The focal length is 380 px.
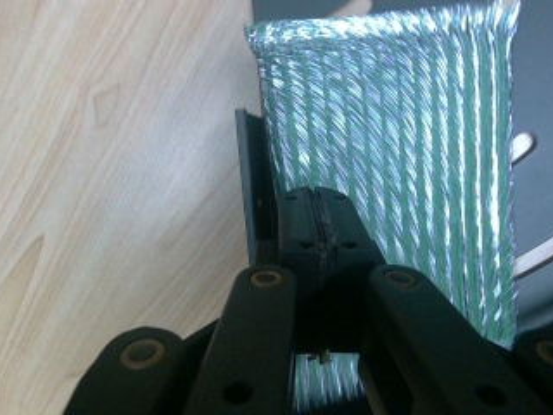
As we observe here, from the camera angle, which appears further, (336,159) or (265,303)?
(336,159)

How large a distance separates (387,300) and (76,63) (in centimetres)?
16.8

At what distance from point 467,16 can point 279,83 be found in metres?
0.06

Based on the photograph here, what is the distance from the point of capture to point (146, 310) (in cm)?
18.1

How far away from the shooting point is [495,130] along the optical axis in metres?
0.12

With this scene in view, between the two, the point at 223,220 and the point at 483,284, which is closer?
the point at 483,284

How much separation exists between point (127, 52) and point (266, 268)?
13.1cm

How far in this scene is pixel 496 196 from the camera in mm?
120

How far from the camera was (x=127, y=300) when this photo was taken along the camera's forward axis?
7.15 inches

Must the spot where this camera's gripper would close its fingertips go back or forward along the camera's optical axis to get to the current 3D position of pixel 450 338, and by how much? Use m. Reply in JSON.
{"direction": "back", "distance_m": 0.054}

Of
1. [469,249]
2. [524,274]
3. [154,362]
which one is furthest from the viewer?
[524,274]

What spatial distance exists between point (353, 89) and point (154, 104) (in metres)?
0.09

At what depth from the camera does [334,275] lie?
82 millimetres

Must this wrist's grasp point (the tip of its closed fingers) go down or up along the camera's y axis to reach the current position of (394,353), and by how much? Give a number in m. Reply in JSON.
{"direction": "down", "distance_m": 0.022}

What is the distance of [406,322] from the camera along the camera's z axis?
61 mm

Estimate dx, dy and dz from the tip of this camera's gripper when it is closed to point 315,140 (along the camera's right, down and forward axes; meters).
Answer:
(0.003, -0.025, 0.016)

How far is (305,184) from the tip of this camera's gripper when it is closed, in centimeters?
2.1

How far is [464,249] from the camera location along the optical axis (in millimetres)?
125

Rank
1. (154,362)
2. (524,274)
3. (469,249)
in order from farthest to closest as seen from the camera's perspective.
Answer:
(524,274) > (469,249) > (154,362)

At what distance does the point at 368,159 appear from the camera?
5.01 inches

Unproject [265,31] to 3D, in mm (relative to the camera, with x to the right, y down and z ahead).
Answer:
(-4, -57, 121)

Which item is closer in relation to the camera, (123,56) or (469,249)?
(469,249)

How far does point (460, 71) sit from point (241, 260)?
11.1 centimetres

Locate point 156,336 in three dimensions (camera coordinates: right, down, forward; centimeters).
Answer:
(-2.0, 2.1, 6.1)

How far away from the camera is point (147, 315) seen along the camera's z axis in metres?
0.18

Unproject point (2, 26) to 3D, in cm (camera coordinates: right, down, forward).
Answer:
(-12.4, -8.2, 16.9)
